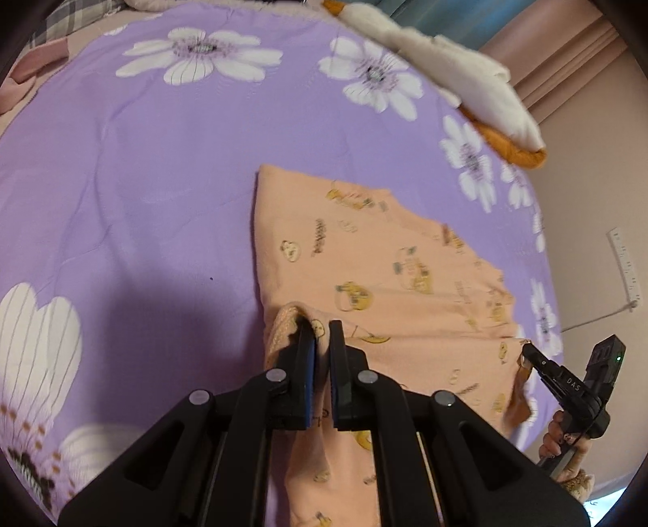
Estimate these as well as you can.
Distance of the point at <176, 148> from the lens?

approx. 15.4 cm

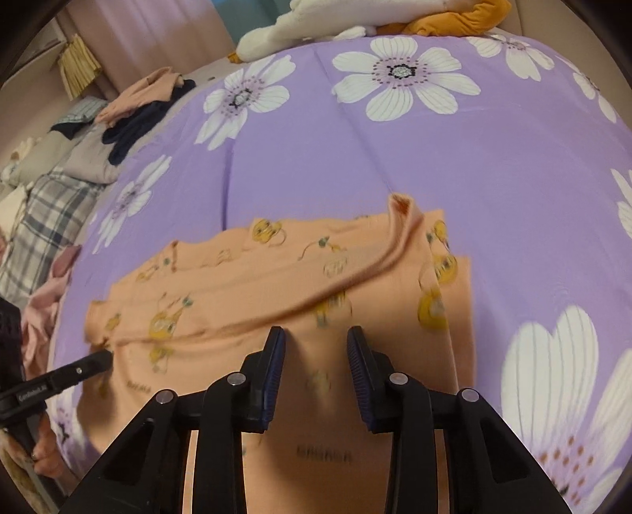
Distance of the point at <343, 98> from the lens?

approx. 27.3 cm

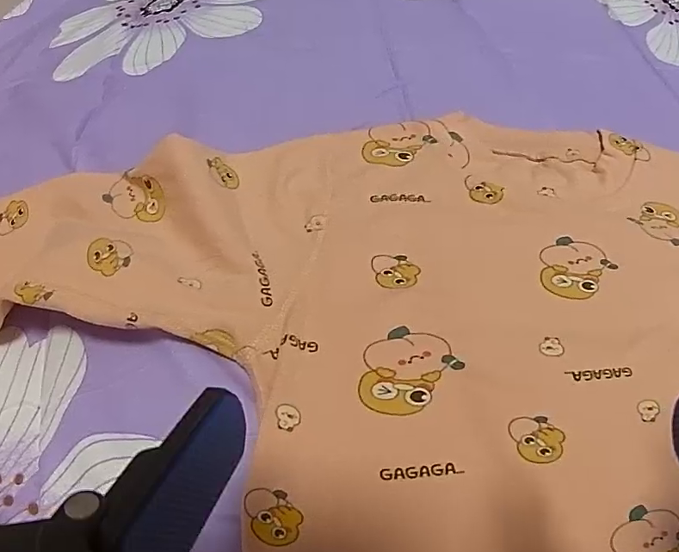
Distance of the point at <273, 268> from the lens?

approx. 27.4 cm

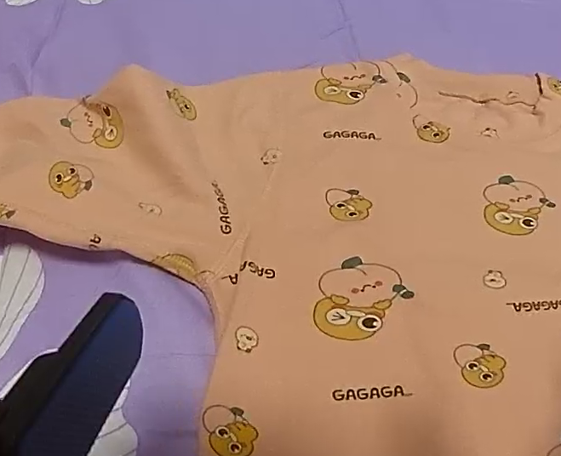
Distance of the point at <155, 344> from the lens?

approx. 23.9 cm

